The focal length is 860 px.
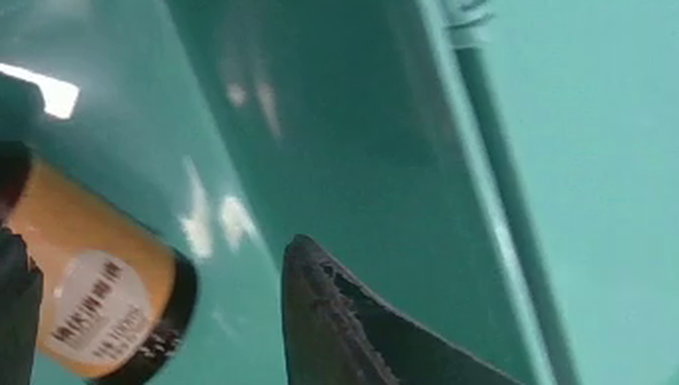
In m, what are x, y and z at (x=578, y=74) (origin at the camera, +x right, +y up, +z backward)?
(0.060, 0.031, -0.236)

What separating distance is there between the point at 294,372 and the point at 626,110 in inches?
6.07

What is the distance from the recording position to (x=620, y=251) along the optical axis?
0.845 feet

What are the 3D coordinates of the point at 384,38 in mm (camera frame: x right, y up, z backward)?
(8, 29, -163)

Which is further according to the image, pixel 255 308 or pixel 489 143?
pixel 255 308

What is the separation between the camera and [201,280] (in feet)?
0.905

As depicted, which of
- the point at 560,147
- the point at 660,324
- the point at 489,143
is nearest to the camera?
the point at 489,143

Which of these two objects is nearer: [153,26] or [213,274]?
[153,26]

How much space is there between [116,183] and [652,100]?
15.4cm

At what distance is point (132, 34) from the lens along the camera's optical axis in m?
0.247

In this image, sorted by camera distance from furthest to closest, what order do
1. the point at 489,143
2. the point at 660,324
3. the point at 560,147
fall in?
the point at 660,324 > the point at 560,147 > the point at 489,143

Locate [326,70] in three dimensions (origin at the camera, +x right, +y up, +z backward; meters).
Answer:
(-0.003, 0.027, -0.190)

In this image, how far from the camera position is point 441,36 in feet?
0.495

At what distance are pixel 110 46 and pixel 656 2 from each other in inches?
5.99

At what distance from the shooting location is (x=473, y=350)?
198mm

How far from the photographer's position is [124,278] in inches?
8.47

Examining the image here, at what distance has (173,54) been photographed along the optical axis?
255mm

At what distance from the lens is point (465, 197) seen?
6.62 inches

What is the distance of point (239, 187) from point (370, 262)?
0.217ft

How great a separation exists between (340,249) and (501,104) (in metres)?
0.082

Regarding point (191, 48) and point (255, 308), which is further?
point (255, 308)

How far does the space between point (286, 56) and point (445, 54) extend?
63mm

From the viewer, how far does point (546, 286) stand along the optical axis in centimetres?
18.6
